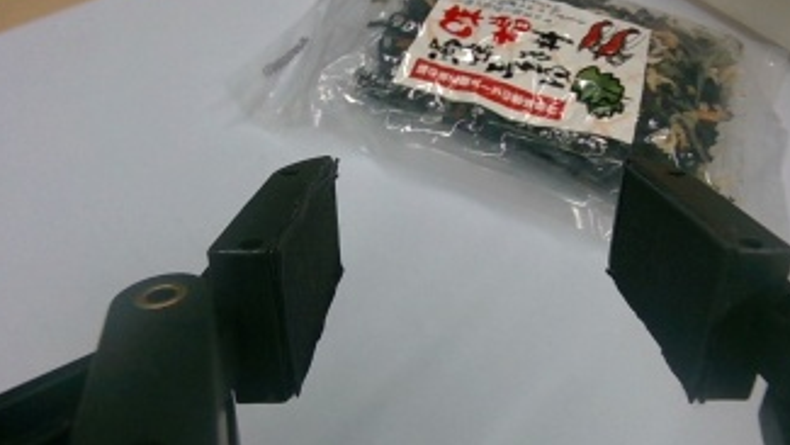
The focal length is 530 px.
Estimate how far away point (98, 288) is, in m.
0.206
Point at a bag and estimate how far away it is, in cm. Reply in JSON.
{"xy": [514, 76], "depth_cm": 26.8}
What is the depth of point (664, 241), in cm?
9.0
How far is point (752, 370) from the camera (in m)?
0.081
